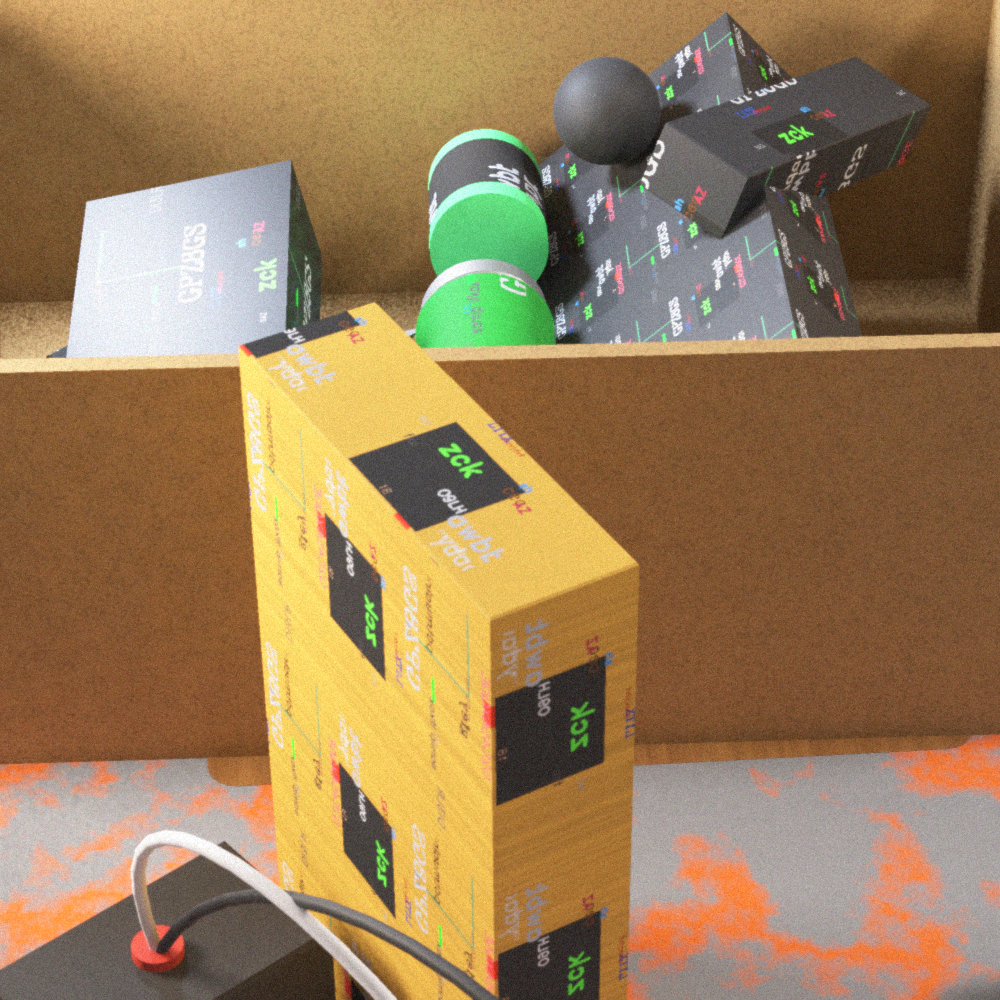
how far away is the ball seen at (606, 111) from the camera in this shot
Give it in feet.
4.7 feet

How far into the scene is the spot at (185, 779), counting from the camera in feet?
4.3 feet

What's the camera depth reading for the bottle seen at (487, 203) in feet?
4.6 feet

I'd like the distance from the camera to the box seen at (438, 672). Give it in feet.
3.1 feet

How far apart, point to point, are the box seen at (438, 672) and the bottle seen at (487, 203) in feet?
1.7 feet

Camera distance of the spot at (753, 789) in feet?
4.2 feet

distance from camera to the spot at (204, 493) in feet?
4.0 feet

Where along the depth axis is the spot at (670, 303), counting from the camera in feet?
4.4 feet

